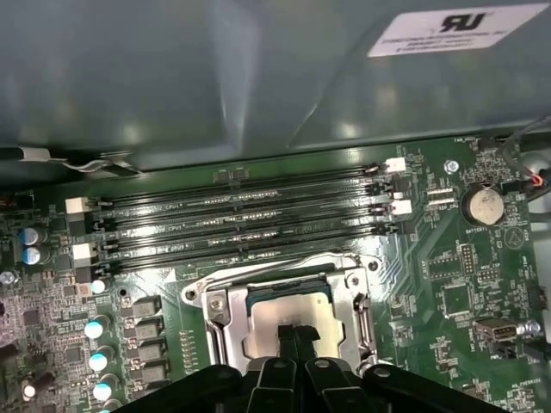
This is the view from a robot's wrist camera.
- Estimate how far from the lens the point at 227,134 is. (in millimeters) Answer in JSON.
- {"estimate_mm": 135}
- Tell me the distance between the point at 395,224 and the point at 190,231. (in millimeters) Answer in JSON.
- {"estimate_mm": 100}
- How far off is the point at 343,59 from whoever took this picture in millimeters? Answer in JSON.
- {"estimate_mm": 76}
- How far does the camera sit from the point at 190,231 in millimeters? Answer in JSON.
- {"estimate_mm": 168}
- Which one's further back, the point at 341,372 or the point at 395,224? Answer in JSON.
- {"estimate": "point at 395,224"}
- How far back from the lens is the point at 258,243 in millimeters? Answer in JSON.
- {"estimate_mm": 171}
